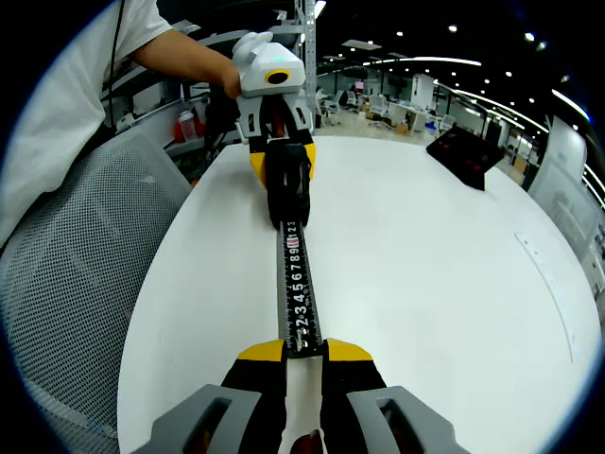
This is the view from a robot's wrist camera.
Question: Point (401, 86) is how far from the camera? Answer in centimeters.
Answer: 400.2 cm.

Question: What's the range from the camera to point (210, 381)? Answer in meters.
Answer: 0.107 m.

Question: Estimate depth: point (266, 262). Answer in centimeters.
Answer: 18.6 cm.

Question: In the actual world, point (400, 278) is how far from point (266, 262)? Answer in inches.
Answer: 5.1 in.

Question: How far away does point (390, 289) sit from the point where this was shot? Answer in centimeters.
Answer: 16.4 cm.

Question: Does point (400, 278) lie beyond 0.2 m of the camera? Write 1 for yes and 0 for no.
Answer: 0

